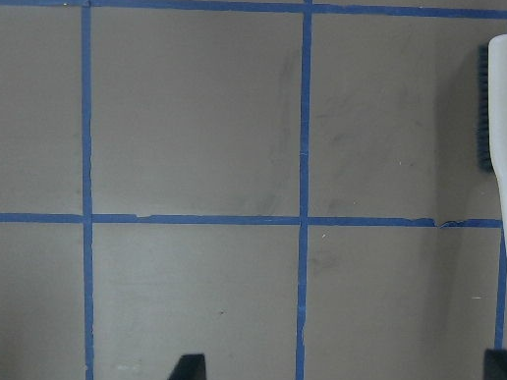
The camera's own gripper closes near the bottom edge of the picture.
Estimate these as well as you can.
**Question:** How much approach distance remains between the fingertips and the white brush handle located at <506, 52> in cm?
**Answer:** 33.8

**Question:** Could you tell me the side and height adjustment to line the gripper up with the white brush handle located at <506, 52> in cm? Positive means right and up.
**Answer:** 19.7, 18.2

